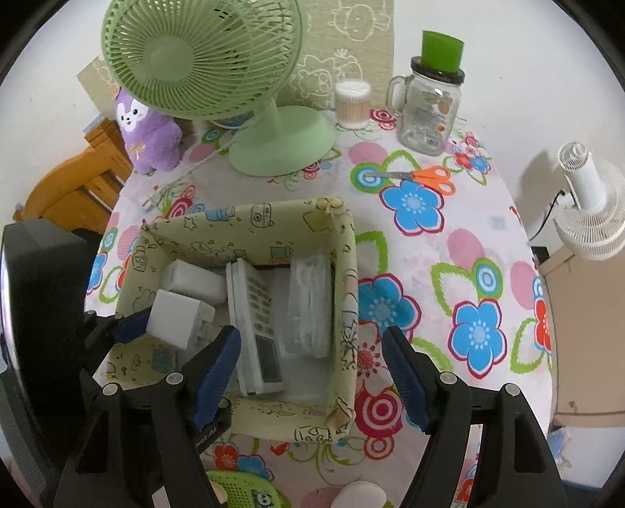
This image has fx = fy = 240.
[request] From the camera, how far is the surface at column 191, row 282?
Options: 0.115 m | 0.194 m
[reply] 0.194 m
[request] What depth does the camera see the surface at column 399, row 452 at?
Options: 0.084 m | 0.042 m | 0.168 m
[reply] 0.168 m
[request] What's the z-distance of the surface at column 321, row 108 from the camera?
Options: 0.376 m | 0.565 m
[reply] 0.376 m
[request] Tell which is farther away: the surface at column 129, row 122 or the surface at column 344, row 306.
Options: the surface at column 344, row 306 | the surface at column 129, row 122
[reply] the surface at column 129, row 122
[request] Find the depth of the surface at column 288, row 465.
Options: 0.175 m | 0.262 m
[reply] 0.175 m
